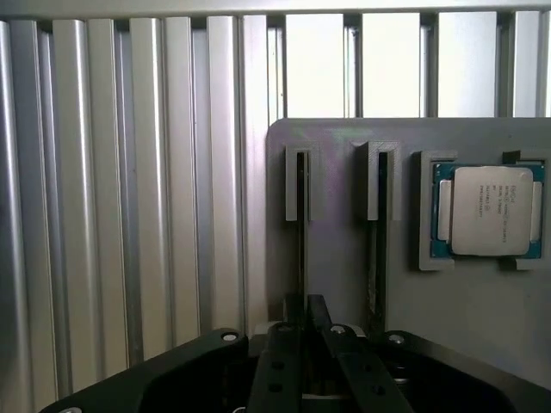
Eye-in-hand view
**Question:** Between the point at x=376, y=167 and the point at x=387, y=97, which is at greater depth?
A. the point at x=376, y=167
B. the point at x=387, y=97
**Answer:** B

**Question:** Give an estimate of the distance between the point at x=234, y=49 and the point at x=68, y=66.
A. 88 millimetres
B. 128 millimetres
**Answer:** A

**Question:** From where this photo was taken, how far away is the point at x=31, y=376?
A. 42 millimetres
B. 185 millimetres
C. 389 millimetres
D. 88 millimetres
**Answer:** B

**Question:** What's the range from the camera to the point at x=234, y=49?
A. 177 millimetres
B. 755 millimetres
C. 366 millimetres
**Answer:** A

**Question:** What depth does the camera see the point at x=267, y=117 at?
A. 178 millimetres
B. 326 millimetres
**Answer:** A

